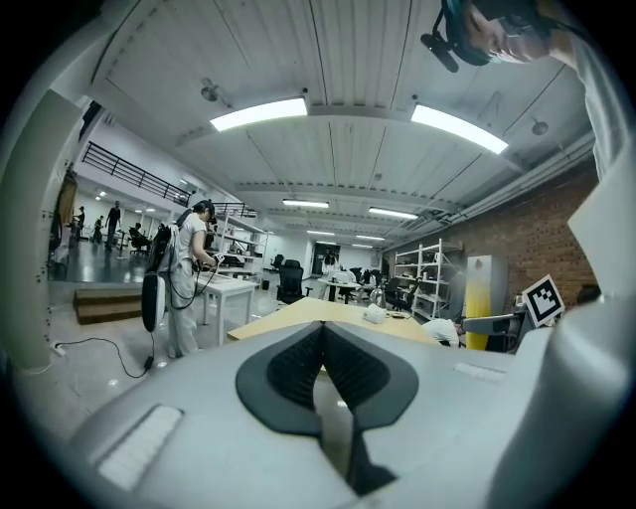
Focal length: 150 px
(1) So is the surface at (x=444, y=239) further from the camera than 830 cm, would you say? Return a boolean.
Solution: false
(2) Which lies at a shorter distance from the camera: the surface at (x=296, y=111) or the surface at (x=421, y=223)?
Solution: The closer one is the surface at (x=296, y=111).
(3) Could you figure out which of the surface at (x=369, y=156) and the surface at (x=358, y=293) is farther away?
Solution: I'd go with the surface at (x=358, y=293).
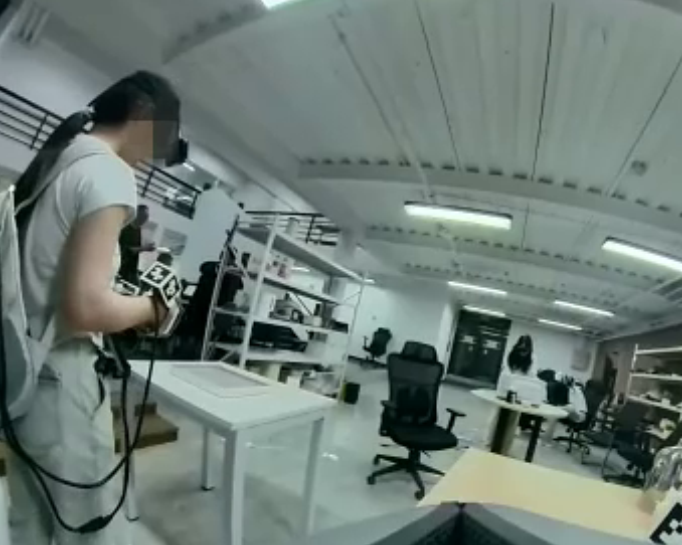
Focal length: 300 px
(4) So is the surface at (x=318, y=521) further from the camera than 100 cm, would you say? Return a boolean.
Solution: true
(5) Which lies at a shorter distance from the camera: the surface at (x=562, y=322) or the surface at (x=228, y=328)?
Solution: The closer one is the surface at (x=228, y=328).
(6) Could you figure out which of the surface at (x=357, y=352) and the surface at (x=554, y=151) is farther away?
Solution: I'd go with the surface at (x=357, y=352).
